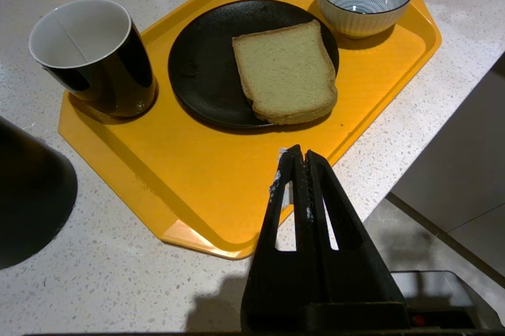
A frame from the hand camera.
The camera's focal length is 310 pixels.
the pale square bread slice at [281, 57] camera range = 0.356 m
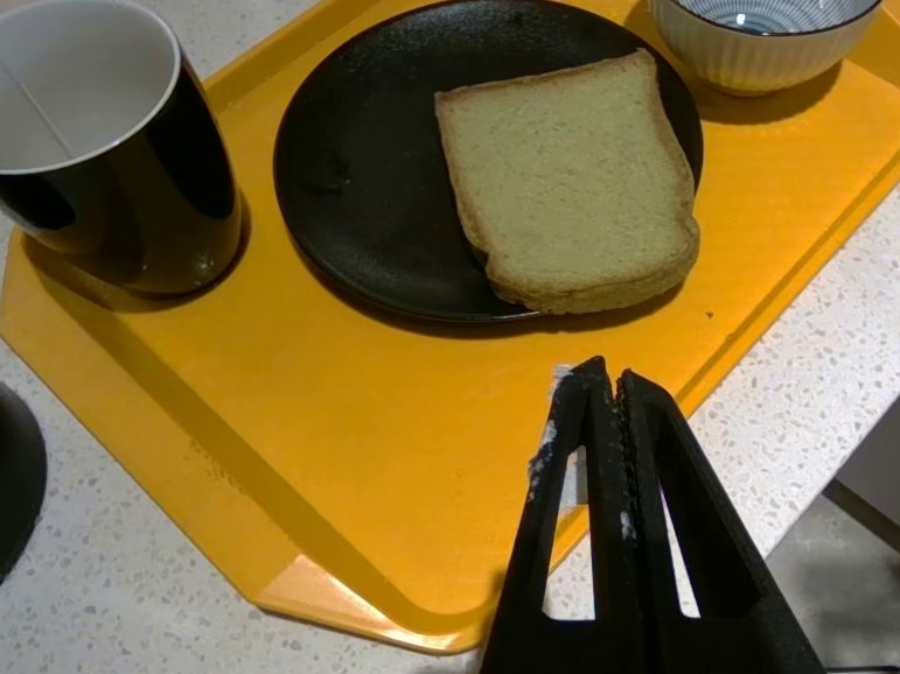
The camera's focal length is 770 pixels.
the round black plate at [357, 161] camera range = 0.367 m
